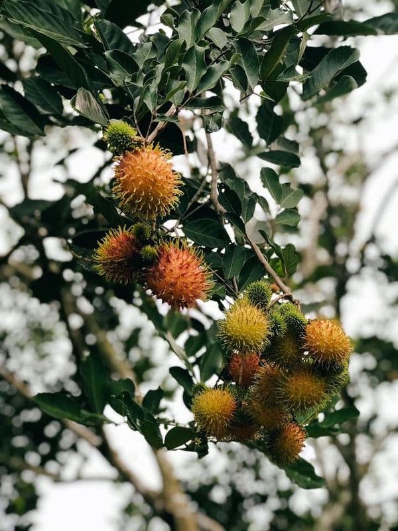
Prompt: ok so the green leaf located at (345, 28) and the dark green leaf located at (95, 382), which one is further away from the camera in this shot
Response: dark green leaf

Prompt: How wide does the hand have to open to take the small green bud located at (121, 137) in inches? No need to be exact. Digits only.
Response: 1

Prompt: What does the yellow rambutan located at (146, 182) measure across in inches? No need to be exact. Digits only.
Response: 2

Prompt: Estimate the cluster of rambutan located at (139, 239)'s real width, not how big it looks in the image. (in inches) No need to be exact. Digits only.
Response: 3

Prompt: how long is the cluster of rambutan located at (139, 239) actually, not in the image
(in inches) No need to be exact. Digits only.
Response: 6

